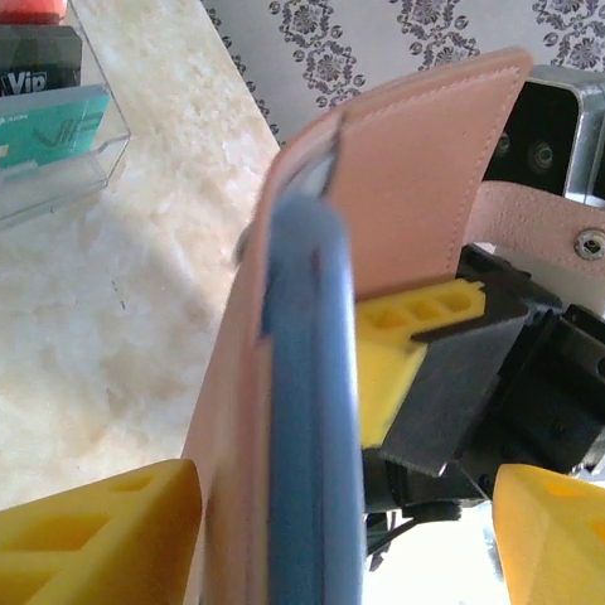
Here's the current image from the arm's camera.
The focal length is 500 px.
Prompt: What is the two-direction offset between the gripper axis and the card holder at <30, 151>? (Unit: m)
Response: Go 0.183 m left and 0.028 m up.

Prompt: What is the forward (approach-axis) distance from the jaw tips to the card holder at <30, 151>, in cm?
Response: About 22.3 cm.

